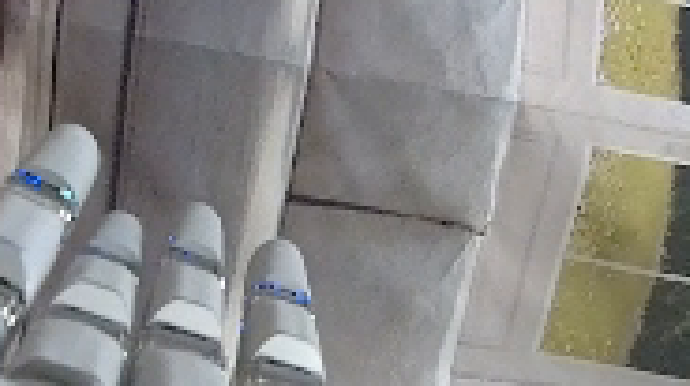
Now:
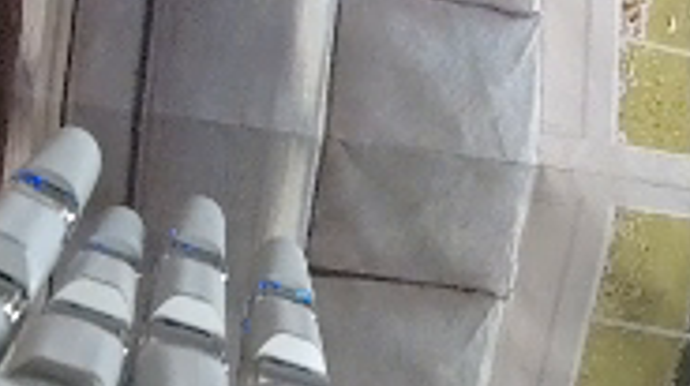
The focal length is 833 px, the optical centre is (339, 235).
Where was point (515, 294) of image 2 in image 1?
[492, 228]
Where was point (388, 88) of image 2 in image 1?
[375, 21]
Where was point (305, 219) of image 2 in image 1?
[290, 152]
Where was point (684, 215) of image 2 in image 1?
[659, 157]
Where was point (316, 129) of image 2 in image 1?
[304, 59]
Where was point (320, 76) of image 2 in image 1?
[309, 8]
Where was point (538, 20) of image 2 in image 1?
out of view
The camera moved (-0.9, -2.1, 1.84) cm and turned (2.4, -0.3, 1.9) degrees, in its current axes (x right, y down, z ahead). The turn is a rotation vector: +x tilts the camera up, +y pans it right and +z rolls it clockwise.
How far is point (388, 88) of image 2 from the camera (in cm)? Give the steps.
In image 1: (375, 21)
Lens distortion: small, but non-square pixels can throw off triangulation
Estimated depth ≈ 56.1 cm
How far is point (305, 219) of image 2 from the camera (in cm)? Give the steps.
In image 1: (290, 152)
Lens distortion: small
Corrected for the turn = (290, 152) rotated by (-2.4, 0.3, -1.9) degrees = (292, 189)
Shift in y = 189 - 219 = -30 px
Pixels from centre = 189 - 235 = -46 px
Depth = (focal length × move down - pixels from centre × move ahead) / shift = (833 × (-2.1) - (-46) × 1.84) / (-30) = (-1749.3 - (-84.64)) / (-30) = -1664.66 / (-30) = 55.5 cm
